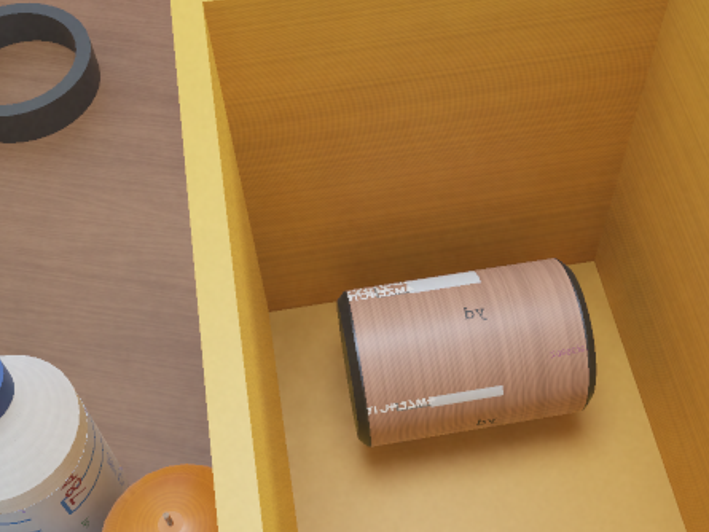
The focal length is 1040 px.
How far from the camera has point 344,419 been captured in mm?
514

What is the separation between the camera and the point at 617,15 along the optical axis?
1.328 ft

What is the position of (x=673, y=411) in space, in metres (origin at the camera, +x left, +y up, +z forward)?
(-0.146, -0.067, 0.470)

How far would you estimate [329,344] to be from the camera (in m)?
0.537

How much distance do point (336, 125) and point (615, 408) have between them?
20.4 cm

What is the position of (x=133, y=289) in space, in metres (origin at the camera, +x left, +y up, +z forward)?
(0.120, -0.013, 0.564)

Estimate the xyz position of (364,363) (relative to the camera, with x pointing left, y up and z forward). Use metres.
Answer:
(-0.004, -0.043, 0.451)

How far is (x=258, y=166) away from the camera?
0.448 meters

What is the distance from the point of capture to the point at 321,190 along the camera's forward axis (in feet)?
1.538

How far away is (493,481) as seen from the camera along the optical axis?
493 millimetres

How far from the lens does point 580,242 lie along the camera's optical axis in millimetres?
541

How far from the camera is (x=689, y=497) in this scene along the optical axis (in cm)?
46.6

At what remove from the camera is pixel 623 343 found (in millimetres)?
528
